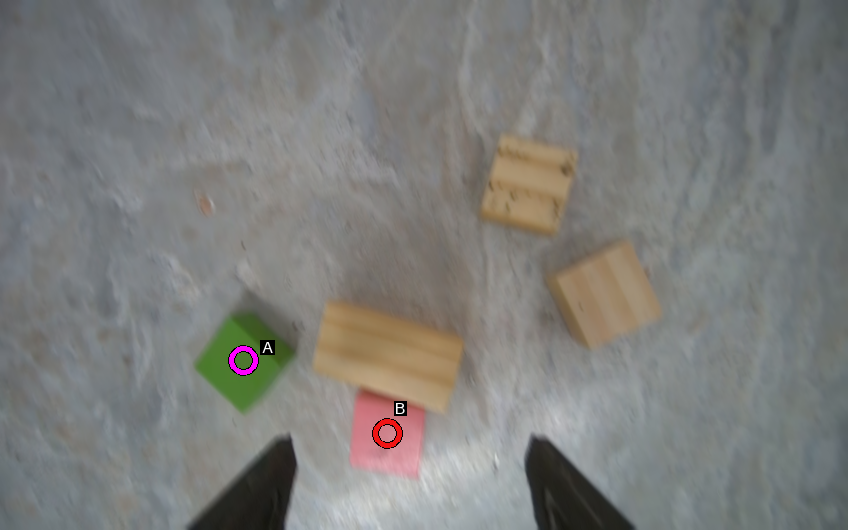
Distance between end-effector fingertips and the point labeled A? 8.3 centimetres
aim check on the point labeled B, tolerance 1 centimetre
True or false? False
